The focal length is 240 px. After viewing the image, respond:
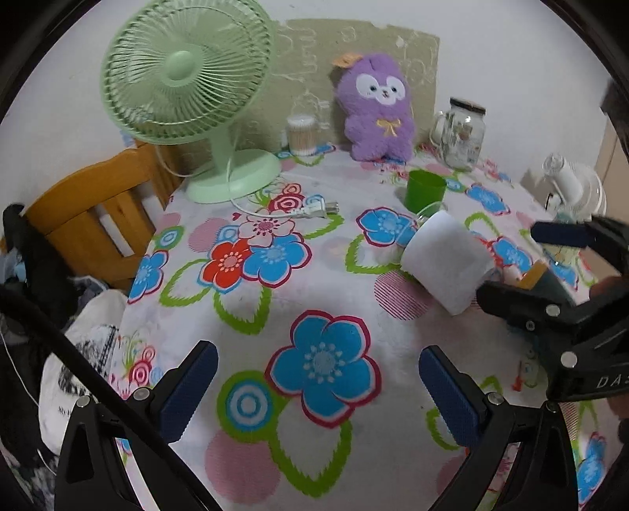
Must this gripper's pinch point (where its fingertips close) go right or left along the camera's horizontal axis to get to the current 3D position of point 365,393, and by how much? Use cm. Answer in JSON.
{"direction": "right", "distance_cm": 3.6}

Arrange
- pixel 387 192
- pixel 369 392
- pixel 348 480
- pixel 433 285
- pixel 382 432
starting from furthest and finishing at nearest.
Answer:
1. pixel 387 192
2. pixel 433 285
3. pixel 369 392
4. pixel 382 432
5. pixel 348 480

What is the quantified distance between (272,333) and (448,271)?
15.0cm

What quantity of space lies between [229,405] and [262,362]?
45 millimetres

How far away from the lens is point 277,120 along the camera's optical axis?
40.5 centimetres

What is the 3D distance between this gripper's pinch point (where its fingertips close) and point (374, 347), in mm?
73

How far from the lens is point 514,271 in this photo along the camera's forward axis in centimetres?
22.0

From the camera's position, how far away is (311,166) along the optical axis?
38.9cm

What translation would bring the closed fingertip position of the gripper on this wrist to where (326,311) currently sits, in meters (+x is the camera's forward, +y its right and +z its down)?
(0.076, 0.009, -0.003)

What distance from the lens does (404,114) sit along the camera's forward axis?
0.340 m

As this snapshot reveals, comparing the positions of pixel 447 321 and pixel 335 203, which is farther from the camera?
pixel 335 203

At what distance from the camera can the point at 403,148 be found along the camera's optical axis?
375 mm

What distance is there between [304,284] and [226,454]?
0.164 meters

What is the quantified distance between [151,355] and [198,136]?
26.0 cm

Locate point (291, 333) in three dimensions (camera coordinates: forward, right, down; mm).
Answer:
(195, -21, 49)

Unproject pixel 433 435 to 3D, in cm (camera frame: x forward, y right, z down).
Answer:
(13.2, 8.4, 11.7)

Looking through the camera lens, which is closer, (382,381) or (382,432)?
(382,432)

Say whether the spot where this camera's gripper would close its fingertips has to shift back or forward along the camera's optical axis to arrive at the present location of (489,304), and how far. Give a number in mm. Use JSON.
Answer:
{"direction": "back", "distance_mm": 28}

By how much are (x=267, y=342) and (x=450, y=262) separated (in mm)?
159

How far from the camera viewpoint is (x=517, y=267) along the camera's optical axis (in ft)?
0.733

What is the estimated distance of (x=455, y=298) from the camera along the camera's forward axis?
168mm

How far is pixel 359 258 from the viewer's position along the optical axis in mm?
244

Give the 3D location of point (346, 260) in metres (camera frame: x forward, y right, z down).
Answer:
(0.243, 0.029, -0.014)

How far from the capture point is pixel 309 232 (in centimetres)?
27.5

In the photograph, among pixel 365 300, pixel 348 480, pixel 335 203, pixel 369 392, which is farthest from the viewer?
pixel 335 203

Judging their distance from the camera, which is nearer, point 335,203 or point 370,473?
point 370,473

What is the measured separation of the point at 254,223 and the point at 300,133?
22.4cm
